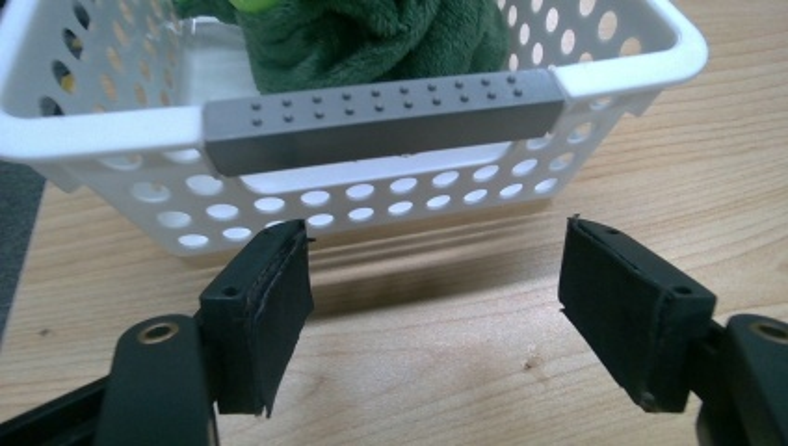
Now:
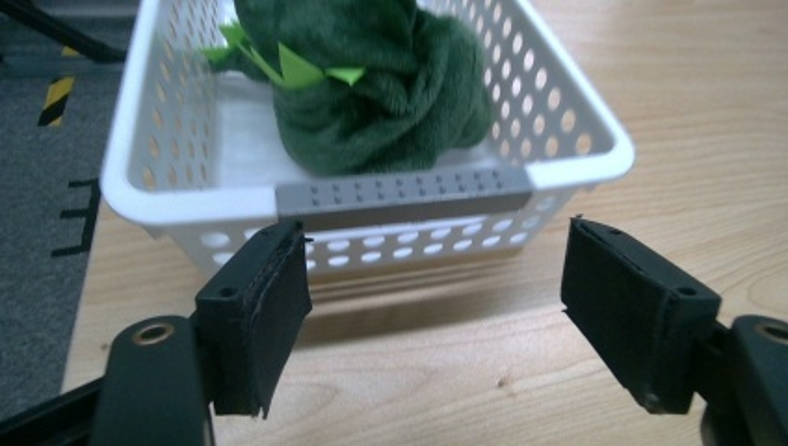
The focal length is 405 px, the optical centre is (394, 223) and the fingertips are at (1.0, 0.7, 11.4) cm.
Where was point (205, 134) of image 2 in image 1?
[166, 82]
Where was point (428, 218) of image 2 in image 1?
[422, 150]
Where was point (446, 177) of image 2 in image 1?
[443, 85]
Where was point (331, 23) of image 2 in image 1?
out of view
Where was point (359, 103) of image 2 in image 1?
[339, 24]
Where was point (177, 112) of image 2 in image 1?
[114, 45]
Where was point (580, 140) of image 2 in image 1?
[626, 46]
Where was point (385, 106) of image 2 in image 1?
[371, 26]
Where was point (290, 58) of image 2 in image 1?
out of view
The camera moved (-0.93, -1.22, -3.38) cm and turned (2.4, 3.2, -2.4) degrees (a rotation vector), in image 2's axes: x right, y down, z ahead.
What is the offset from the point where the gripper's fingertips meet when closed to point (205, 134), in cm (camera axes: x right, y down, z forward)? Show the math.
Match in image 1: (166, 82)
Lens distortion: small
Corrected for the turn = (166, 82) rotated by (-2.4, -3.2, 2.4) degrees = (145, 86)
Disparity in x = 145 - 205 = -60 px
Pixels from centre = 145 - 394 = -249 px
Depth = (focal length * move right - pixels from centre * move ahead) / disparity = (405 * (-0.93) - (-249) * (-3.38)) / (-60) = (-376.65 - 841.62) / (-60) = -1218.27 / (-60) = 20.3 cm
Right of the camera = (x - centre x) * depth / focal length = (205 - 394) * 20.3 / 405 = -9.5 cm
Down from the camera = (y - centre y) * depth / focal length = (134 - 223) * 20.3 / 405 = -4.5 cm
Offset = (right, down, depth) - fingertips = (-9.5, -4.5, 20.3) - (1.0, 0.7, 11.4) = (-10.5, -5.2, 8.9) cm
Between the fingers? no
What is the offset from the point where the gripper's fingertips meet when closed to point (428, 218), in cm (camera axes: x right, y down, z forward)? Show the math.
Match in image 1: (422, 150)
Lens distortion: small
Corrected for the turn = (422, 150) rotated by (-2.4, -3.2, 2.4) degrees = (402, 168)
Disparity in y = 168 - 218 = -50 px
Pixels from centre = 168 - 223 = -55 px
Depth = (focal length * move down - pixels from centre * move ahead) / disparity = (405 * (-1.22) - (-55) * (-3.38)) / (-50) = (-494.1 - 185.9) / (-50) = -680 / (-50) = 13.6 cm
Right of the camera = (x - centre x) * depth / focal length = (428 - 394) * 13.6 / 405 = 1.1 cm
Down from the camera = (y - centre y) * depth / focal length = (218 - 223) * 13.6 / 405 = -0.2 cm
Offset = (right, down, depth) - fingertips = (1.1, -0.2, 13.6) - (1.0, 0.7, 11.4) = (0.1, -0.9, 2.2) cm
Between the fingers? no
